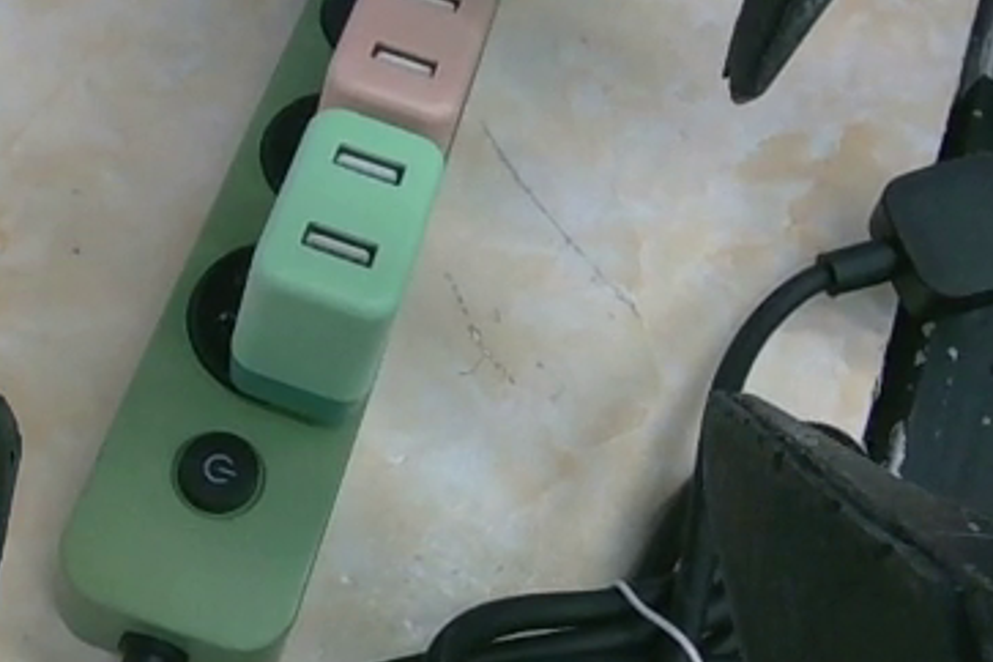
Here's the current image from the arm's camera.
Versus the green power strip at (203, 510), is the pink USB plug at (406, 64) further right or further left in the image?
1. left
2. right
2
In the displayed image, does the pink USB plug at (406, 64) lie down or up relative to the green USB plug at (348, 222)?
1. down
2. up
2
Is the 56 millimetres opening of the gripper too small for the green USB plug at (348, 222)?
1. Yes
2. No
2
If someone slid the pink USB plug at (406, 64) over to the green power strip at (203, 510), would it travel up or down in the frame?
1. down
2. up
1
